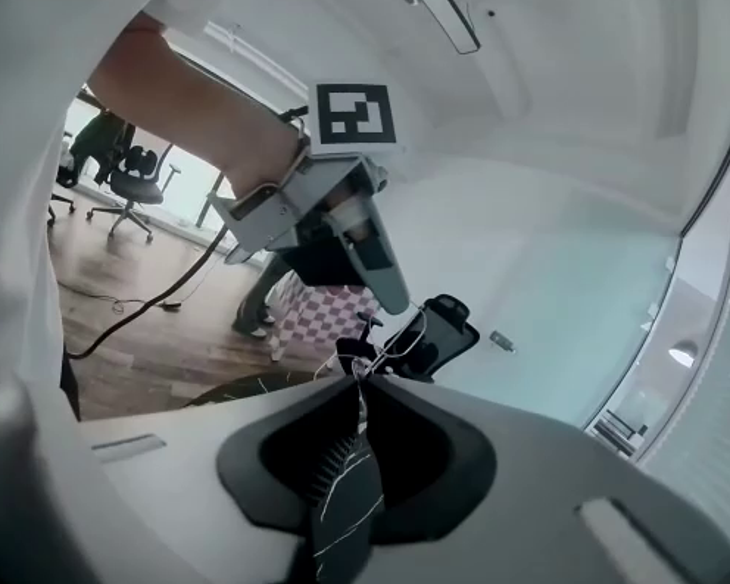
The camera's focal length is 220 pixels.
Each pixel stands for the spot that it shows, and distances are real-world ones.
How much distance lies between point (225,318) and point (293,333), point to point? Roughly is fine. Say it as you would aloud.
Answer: sixty-seven centimetres
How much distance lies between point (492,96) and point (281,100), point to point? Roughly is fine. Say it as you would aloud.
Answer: two hundred fifty-seven centimetres
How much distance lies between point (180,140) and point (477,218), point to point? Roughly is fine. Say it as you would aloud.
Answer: two hundred twenty-nine centimetres
